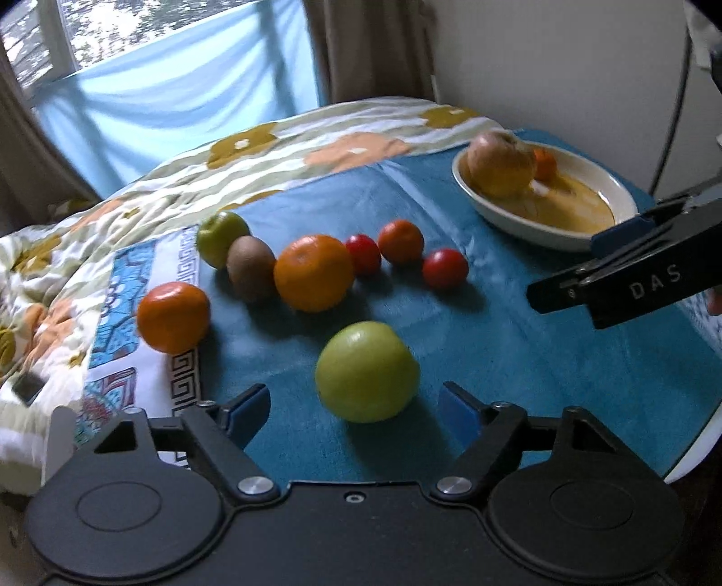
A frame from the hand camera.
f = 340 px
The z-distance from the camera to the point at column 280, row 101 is 1364mm.
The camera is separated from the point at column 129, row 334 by 267mm.
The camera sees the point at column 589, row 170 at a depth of 304mm.
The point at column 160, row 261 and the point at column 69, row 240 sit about 903mm from each other.
